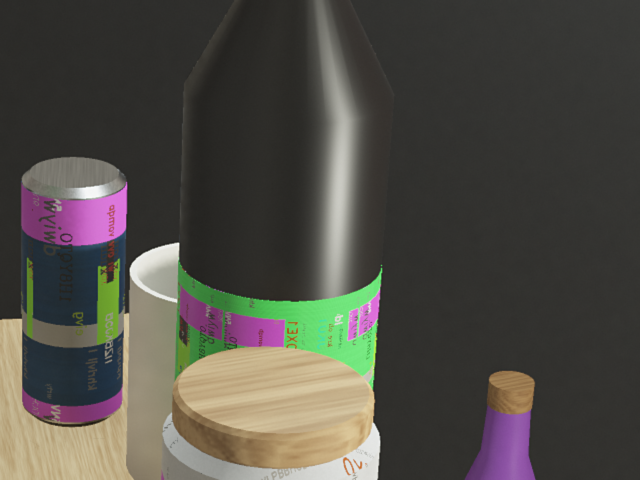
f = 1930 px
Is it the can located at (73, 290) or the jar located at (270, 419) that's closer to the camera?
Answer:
The jar
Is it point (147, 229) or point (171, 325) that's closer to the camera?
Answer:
Point (171, 325)
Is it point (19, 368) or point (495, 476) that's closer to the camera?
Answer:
Point (19, 368)
